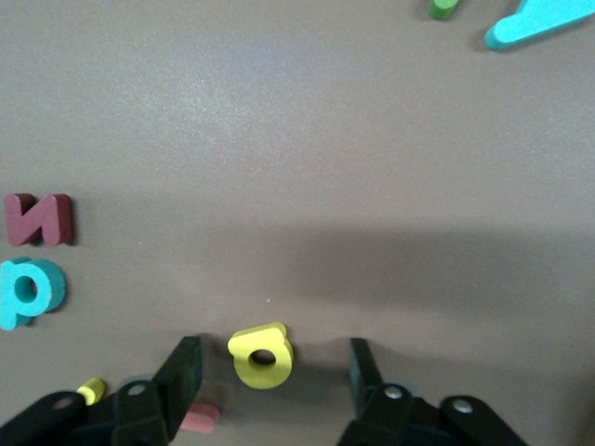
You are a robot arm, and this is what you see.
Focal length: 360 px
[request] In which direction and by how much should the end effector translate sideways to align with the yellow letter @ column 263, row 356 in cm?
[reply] left by 0.5 cm
